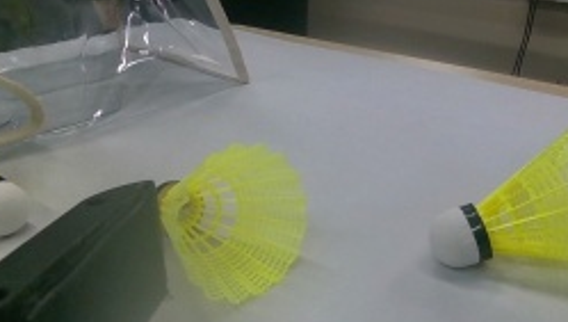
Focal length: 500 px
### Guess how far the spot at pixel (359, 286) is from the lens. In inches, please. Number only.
8.4

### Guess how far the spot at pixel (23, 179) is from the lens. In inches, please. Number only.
12.6

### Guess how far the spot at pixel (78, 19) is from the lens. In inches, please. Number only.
14.5

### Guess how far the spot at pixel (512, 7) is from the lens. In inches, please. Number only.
57.3

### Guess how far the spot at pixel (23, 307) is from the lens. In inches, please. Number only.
2.2

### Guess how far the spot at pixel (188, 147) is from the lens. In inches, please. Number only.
13.8

